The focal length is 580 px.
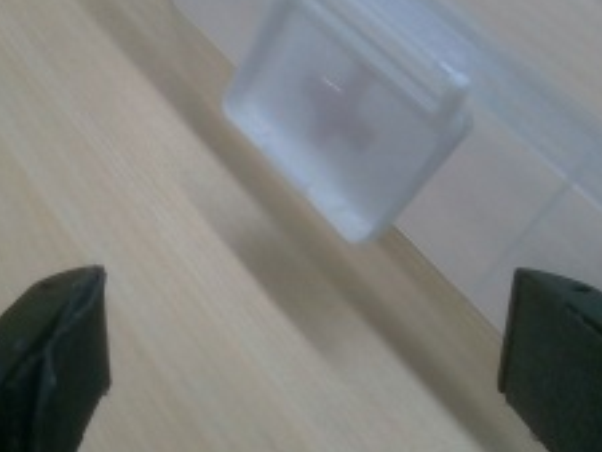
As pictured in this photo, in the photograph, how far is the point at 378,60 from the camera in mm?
153

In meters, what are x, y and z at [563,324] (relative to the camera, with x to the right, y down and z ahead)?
(0.038, 0.015, 0.088)

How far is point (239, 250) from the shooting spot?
0.225 meters

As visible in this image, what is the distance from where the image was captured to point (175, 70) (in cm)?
26.2

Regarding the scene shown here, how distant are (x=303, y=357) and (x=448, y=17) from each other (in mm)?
120

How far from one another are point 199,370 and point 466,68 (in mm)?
131

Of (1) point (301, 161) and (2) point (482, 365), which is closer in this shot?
(1) point (301, 161)

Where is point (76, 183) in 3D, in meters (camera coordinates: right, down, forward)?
(-0.093, -0.018, 0.234)

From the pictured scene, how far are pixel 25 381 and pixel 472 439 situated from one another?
0.559ft

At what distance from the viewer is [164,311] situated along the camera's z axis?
0.211 m

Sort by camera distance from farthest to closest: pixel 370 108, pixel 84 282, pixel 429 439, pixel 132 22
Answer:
pixel 132 22, pixel 429 439, pixel 370 108, pixel 84 282

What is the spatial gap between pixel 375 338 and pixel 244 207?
0.072m

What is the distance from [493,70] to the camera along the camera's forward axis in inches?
5.50

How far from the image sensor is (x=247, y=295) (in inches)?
8.52

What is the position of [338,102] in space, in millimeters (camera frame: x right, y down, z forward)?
(10, -35, 171)

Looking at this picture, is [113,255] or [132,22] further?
[132,22]

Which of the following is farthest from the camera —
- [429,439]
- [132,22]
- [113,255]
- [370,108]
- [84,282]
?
[132,22]

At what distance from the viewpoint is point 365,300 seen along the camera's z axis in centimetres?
21.8

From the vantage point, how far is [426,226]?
0.214 m

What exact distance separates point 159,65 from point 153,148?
0.044 metres

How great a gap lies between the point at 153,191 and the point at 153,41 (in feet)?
0.261

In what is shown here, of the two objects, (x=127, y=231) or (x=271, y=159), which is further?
(x=127, y=231)

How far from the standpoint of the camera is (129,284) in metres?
0.215
